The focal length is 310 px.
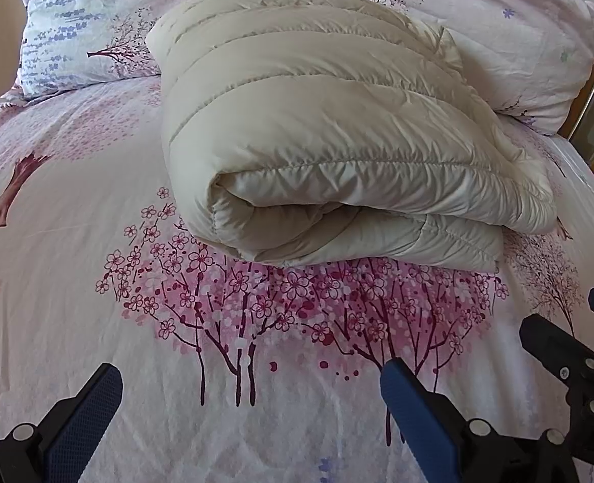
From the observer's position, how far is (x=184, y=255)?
0.558 feet

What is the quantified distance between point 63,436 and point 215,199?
0.275ft

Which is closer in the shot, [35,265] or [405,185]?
[405,185]

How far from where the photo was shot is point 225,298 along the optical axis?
0.516 feet

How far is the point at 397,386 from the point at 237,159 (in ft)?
0.296

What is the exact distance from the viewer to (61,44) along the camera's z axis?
9.92 inches

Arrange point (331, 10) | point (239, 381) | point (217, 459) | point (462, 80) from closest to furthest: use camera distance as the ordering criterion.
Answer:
1. point (217, 459)
2. point (239, 381)
3. point (331, 10)
4. point (462, 80)

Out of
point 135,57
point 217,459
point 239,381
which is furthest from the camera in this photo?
point 135,57

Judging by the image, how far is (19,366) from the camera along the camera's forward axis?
10.6cm

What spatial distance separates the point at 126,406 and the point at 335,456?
0.321 ft

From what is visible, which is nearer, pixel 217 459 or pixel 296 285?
pixel 217 459

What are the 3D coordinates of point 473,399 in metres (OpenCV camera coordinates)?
(0.101, 0.082, 0.137)

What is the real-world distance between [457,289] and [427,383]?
0.230ft

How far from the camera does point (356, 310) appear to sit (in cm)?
16.4

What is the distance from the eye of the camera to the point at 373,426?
125 mm

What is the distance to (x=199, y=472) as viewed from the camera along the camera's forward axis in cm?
10.1

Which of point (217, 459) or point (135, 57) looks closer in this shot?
point (217, 459)

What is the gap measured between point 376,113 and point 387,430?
138mm

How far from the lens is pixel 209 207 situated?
9.7cm

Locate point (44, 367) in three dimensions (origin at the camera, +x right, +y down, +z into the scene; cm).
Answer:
(-12.7, 6.2, 11.1)

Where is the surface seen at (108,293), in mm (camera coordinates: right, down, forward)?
(-102, 27, 147)

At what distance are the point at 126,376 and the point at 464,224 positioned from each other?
0.201 metres

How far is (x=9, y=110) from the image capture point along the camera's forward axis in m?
0.274
